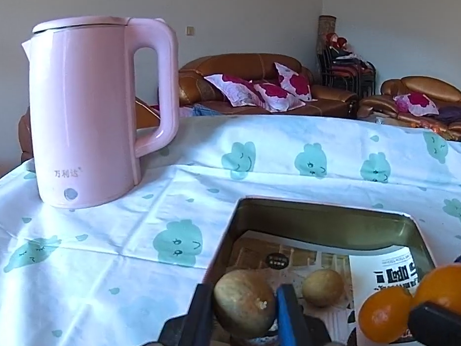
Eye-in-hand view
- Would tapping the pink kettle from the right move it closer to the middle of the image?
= no
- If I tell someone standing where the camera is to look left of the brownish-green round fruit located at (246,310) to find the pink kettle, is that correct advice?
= yes
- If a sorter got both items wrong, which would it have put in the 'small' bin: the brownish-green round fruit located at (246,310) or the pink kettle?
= the pink kettle
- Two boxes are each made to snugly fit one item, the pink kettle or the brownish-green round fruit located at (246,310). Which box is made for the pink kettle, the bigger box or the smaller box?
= the bigger box
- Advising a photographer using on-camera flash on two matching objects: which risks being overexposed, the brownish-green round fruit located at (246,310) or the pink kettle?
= the brownish-green round fruit
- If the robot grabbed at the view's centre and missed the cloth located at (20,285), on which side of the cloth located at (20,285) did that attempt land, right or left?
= right
